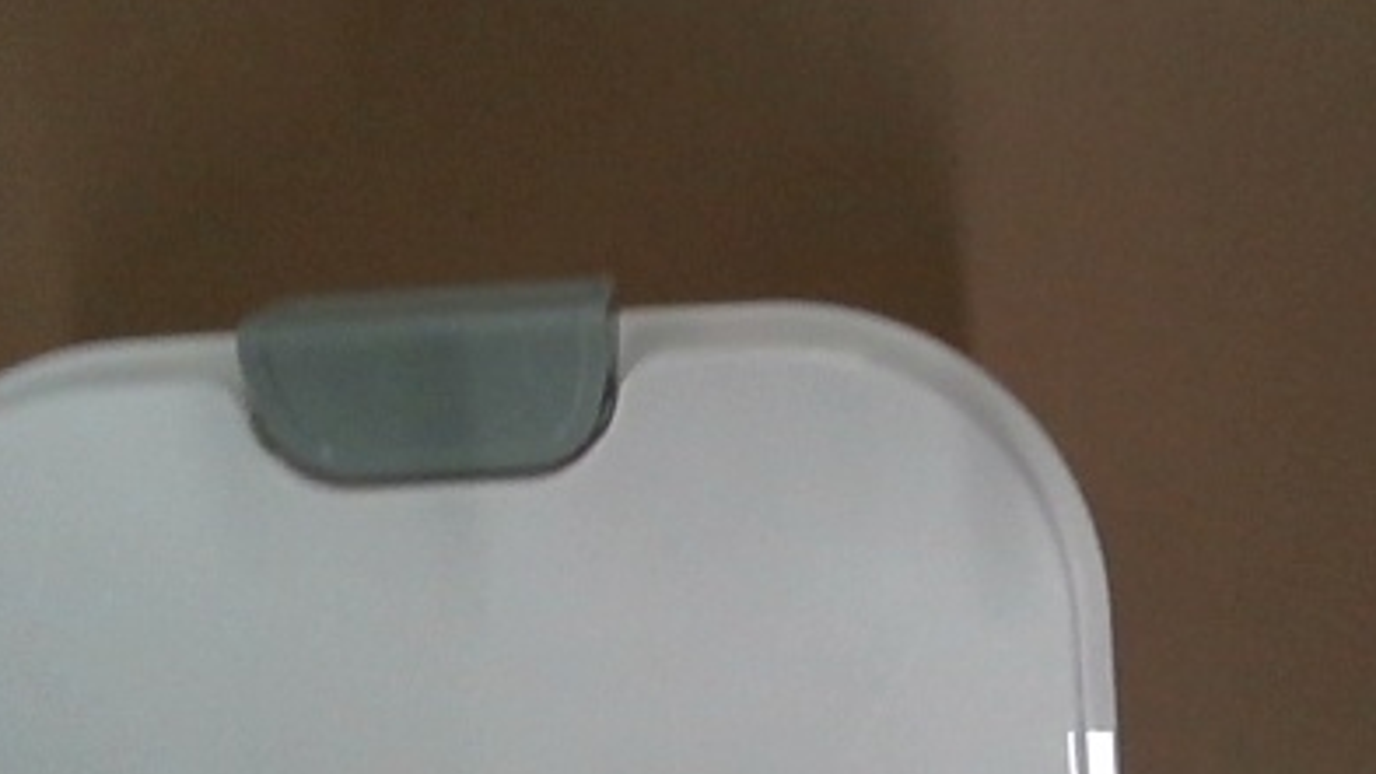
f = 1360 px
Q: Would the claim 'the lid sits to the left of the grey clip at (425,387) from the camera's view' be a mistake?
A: yes
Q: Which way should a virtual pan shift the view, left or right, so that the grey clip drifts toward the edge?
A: right
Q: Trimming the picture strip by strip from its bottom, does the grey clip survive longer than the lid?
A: yes
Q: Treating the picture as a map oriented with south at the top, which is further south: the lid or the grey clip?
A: the grey clip
